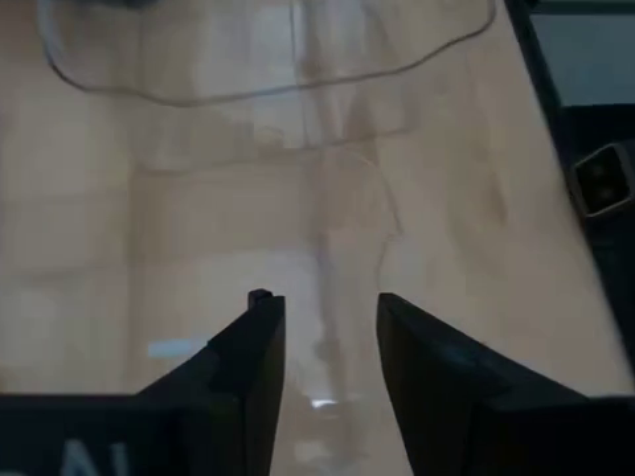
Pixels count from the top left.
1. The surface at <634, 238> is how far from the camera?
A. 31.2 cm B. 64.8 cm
A. 31.2 cm
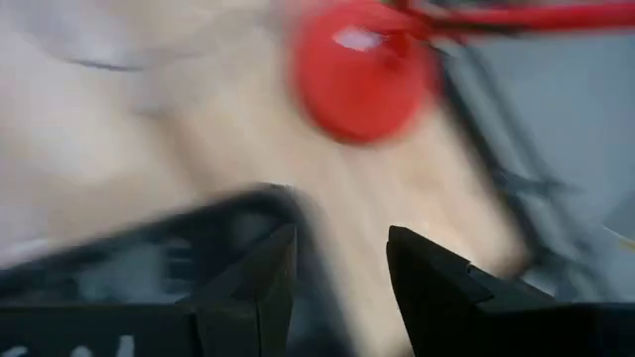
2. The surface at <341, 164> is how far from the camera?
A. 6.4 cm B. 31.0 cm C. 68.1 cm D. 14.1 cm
B. 31.0 cm
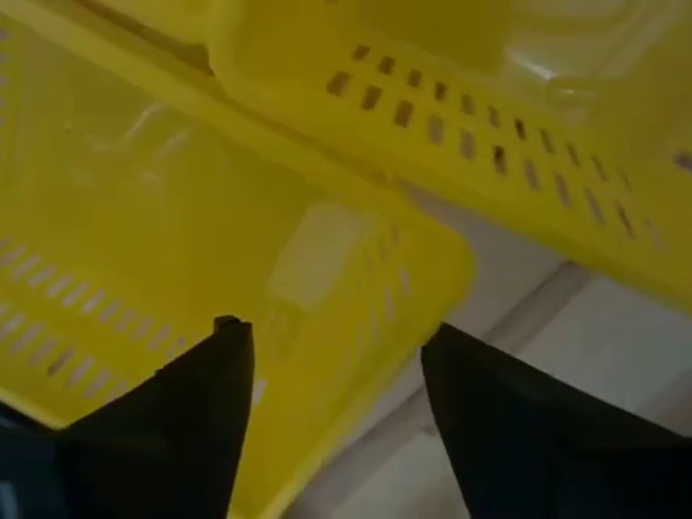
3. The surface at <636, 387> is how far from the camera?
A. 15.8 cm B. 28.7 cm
A. 15.8 cm
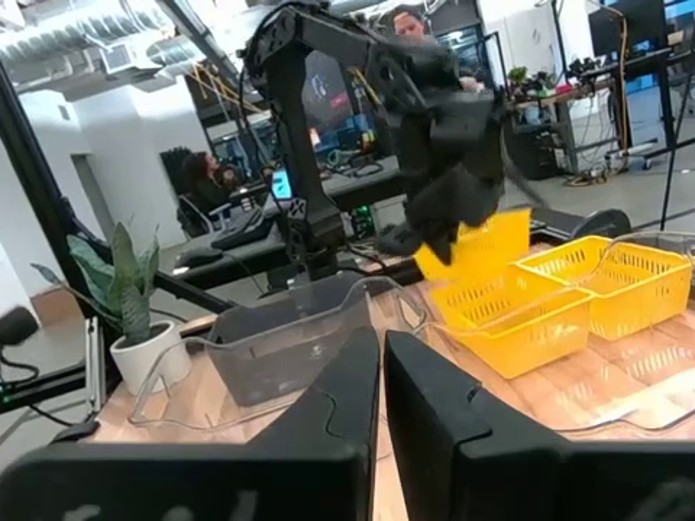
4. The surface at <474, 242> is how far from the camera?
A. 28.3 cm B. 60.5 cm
B. 60.5 cm
